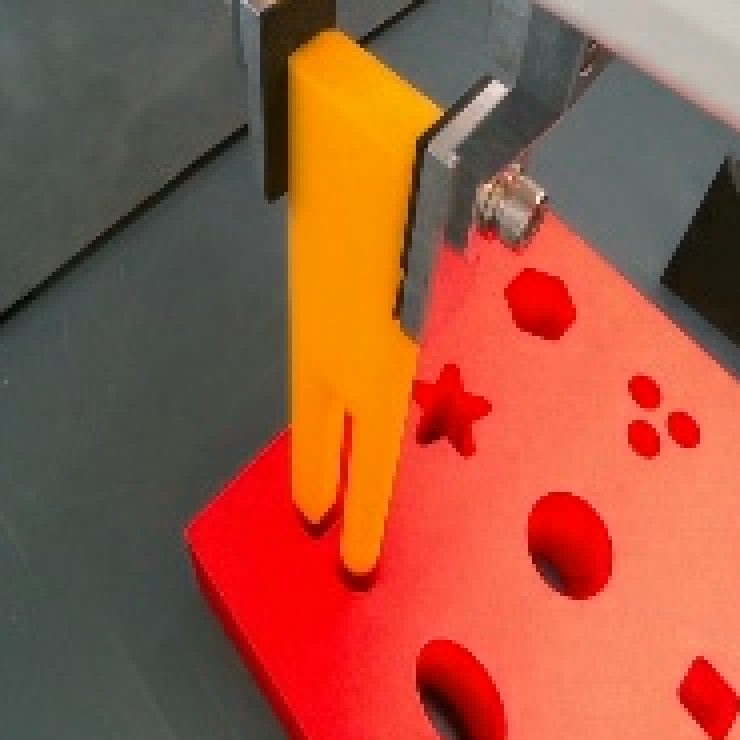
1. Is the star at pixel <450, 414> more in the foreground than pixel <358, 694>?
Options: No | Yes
No
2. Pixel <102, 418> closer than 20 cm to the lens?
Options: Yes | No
No
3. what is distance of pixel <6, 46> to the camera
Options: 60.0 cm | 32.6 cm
32.6 cm
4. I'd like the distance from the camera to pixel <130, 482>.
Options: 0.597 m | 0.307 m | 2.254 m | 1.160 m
0.307 m
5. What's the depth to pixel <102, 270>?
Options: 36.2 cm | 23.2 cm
36.2 cm
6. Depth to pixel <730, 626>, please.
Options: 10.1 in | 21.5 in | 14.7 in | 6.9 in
10.1 in
